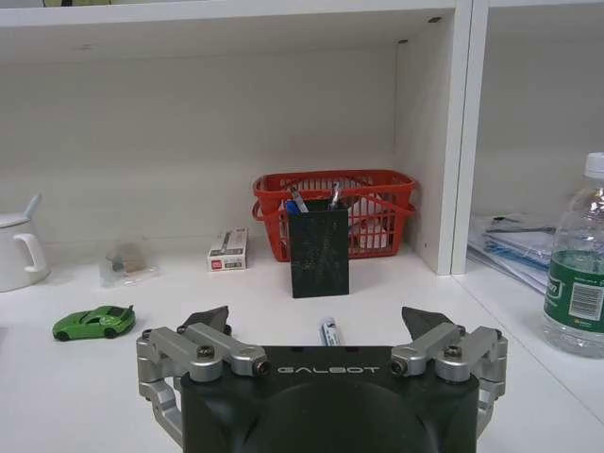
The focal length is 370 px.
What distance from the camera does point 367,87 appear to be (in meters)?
0.659

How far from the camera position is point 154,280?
21.06 inches

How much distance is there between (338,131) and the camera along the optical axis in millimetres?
680

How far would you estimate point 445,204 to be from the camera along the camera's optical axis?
480mm

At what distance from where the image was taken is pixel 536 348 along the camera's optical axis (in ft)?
1.135

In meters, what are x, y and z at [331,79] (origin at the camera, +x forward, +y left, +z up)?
(0.654, -0.060, 0.267)

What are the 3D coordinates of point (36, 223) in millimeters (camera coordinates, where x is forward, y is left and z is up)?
(717, 512, 13)

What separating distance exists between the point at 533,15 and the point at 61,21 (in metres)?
0.557

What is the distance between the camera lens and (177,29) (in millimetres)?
447

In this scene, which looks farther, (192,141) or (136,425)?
(192,141)

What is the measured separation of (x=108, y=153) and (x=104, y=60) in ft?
0.522

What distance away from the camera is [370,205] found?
1.782ft

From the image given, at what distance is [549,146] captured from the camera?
698mm

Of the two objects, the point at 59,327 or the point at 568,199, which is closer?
the point at 59,327

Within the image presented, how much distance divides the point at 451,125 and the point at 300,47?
0.287 metres

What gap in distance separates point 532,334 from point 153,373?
0.365 meters

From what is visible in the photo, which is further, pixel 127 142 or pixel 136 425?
pixel 127 142

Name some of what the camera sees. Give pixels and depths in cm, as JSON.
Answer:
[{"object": "red basket", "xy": [378, 203], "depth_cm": 52.9}, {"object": "green toy car", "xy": [93, 321], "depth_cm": 39.1}]
